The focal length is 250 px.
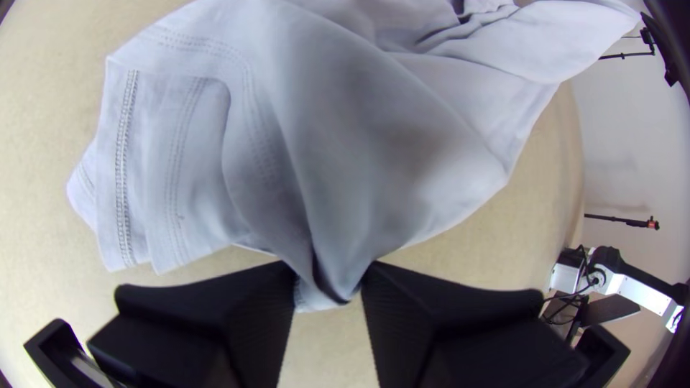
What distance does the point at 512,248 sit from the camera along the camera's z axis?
0.209 m

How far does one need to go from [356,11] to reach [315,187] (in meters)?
0.108

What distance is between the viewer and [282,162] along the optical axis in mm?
108

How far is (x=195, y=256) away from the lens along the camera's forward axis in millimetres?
102

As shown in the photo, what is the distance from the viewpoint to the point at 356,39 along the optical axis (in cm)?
11.1

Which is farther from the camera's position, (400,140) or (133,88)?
(400,140)

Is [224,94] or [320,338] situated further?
[320,338]

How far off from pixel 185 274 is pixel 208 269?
0.043ft

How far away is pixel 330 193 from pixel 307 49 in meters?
0.070

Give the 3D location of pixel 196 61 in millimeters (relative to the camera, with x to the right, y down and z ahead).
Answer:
(-62, -64, 92)

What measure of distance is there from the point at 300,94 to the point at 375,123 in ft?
0.138

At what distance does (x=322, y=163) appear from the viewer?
0.365ft

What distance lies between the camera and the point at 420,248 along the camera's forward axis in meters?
0.157

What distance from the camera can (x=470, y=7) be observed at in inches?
5.55

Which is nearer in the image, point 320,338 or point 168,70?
point 168,70

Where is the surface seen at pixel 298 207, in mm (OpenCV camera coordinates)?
(-14, 5, 110)

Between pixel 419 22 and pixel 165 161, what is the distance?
0.177 metres

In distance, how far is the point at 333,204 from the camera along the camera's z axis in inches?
4.37

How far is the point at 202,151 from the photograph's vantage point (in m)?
0.100

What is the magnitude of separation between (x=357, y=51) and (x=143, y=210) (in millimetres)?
132

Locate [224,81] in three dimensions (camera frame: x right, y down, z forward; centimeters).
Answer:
(-4.9, -5.4, 9.9)
